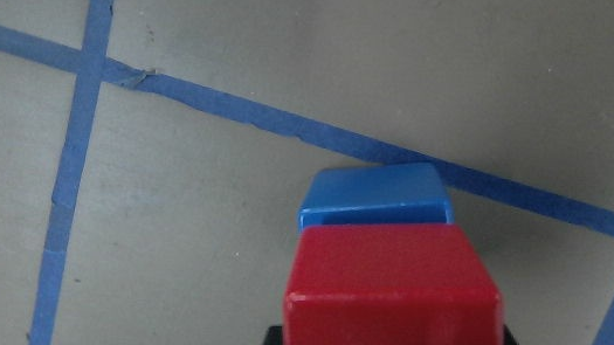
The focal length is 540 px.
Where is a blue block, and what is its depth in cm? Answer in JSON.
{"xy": [406, 193], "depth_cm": 17.9}
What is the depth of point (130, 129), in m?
0.22
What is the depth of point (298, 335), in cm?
12.3
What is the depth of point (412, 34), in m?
0.21
